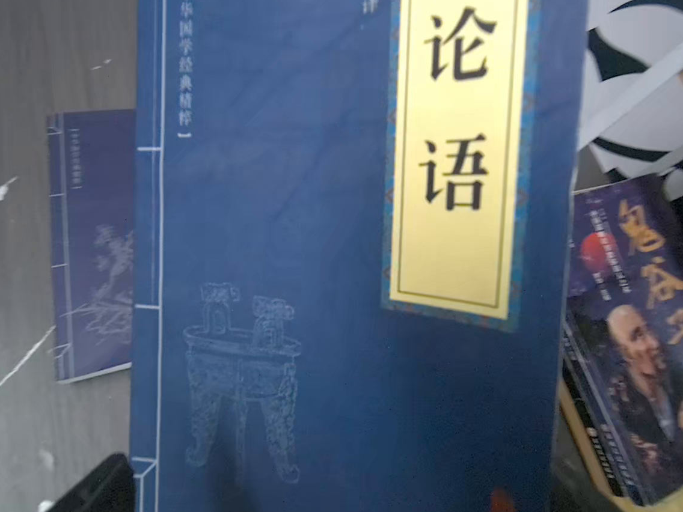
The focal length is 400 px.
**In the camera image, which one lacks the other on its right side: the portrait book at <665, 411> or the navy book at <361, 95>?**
the portrait book

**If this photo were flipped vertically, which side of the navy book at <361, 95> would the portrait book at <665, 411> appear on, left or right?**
right

